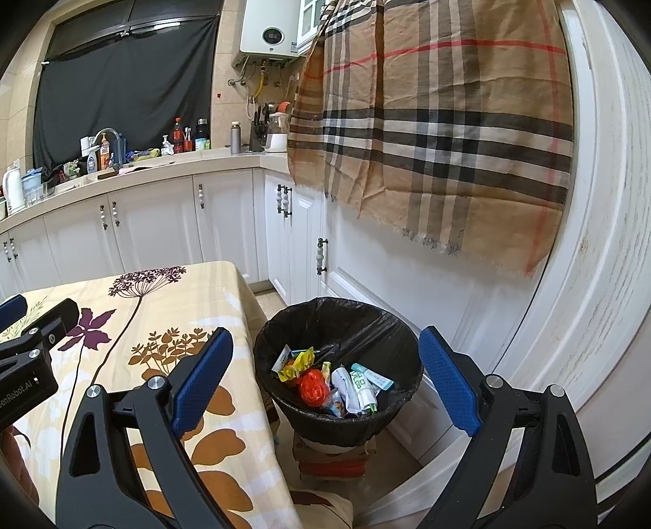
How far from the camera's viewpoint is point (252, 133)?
4.530ft

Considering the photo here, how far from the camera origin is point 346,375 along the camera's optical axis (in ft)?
1.41

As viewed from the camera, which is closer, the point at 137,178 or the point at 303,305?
the point at 303,305

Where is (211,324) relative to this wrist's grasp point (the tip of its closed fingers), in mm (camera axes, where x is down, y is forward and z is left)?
(46, 175, 156)

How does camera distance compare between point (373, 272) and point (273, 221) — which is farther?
point (273, 221)

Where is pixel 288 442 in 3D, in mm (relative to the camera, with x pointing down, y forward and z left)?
(568, 635, 122)

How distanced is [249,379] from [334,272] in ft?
1.71

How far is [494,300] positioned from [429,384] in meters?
0.25

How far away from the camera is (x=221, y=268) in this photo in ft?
1.44

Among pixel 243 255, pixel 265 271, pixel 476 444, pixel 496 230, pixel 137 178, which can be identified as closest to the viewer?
pixel 476 444

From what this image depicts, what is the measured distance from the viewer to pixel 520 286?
0.28 metres

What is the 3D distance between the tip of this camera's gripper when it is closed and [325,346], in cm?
39.8

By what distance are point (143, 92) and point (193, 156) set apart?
25.76 inches

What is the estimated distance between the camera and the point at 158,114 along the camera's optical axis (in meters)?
1.16

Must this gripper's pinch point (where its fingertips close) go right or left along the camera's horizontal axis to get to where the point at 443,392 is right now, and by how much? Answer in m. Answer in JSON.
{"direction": "right", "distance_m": 0.045}

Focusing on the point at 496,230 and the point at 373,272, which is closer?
the point at 496,230

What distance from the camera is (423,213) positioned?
0.36 m

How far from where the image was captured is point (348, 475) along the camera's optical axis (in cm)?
48.3

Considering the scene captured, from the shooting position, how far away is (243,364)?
0.25m

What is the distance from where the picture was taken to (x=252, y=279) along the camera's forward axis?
1.38 meters

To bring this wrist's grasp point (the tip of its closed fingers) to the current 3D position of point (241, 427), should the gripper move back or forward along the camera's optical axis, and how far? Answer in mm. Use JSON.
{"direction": "forward", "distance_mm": 53}

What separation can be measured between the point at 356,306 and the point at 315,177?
34.6 cm

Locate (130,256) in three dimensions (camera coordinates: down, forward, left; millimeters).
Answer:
(-30, 944, 954)

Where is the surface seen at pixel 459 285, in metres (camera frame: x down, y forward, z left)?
(0.038, 0.379, -0.222)

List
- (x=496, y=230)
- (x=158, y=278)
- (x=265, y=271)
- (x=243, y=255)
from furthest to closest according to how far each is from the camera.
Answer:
(x=265, y=271), (x=243, y=255), (x=158, y=278), (x=496, y=230)

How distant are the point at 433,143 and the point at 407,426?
680 millimetres

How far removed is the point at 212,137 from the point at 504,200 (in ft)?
5.51
